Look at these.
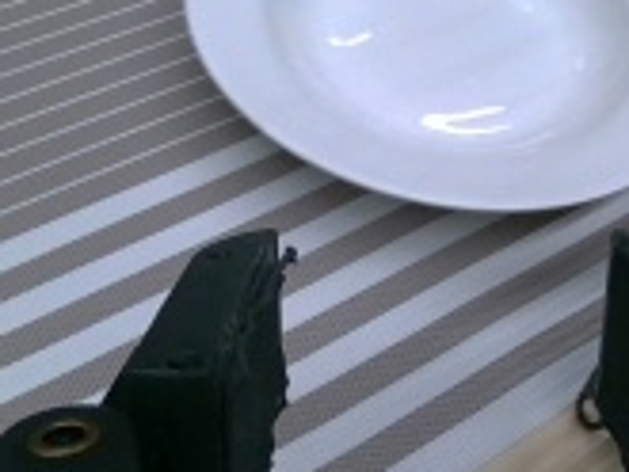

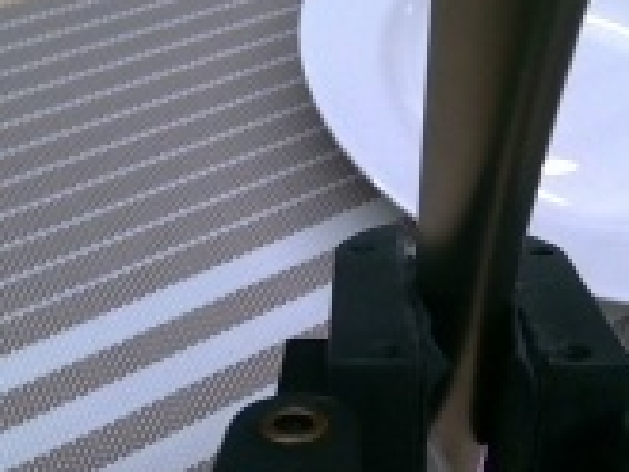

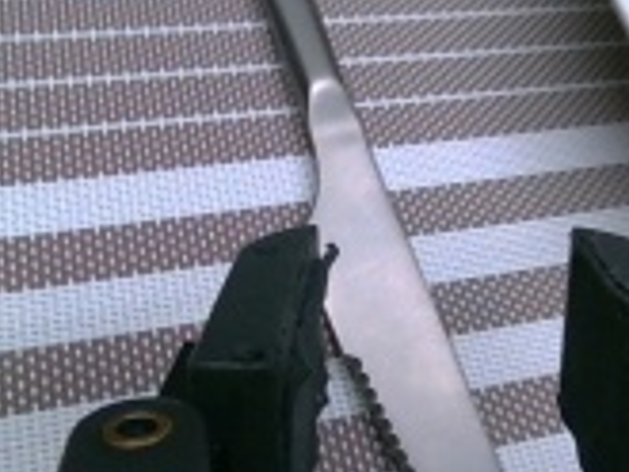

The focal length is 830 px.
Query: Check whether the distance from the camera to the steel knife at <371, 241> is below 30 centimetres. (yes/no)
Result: Yes.
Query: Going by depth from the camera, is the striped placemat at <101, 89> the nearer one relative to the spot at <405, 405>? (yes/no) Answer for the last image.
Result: No.
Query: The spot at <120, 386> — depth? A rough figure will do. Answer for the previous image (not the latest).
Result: 24 centimetres.
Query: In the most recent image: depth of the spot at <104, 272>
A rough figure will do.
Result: 15 centimetres.
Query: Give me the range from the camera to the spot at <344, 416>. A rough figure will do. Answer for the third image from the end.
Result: 26 centimetres.
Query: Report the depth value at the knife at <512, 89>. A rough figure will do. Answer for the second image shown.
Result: 7 centimetres.
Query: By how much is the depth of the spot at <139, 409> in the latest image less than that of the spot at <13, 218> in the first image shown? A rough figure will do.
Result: 23 centimetres.
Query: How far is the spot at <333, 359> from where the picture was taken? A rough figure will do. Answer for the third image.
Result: 15 centimetres.
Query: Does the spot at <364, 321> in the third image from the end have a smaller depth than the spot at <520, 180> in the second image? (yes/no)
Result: No.
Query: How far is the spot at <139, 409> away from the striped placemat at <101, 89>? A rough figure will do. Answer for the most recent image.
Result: 12 centimetres.
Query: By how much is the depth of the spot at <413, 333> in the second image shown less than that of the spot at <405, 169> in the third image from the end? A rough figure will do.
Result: 20 centimetres.
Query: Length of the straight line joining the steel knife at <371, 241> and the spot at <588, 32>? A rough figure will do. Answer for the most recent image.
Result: 9 centimetres.
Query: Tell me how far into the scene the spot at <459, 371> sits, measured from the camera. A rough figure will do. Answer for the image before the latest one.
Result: 9 centimetres.
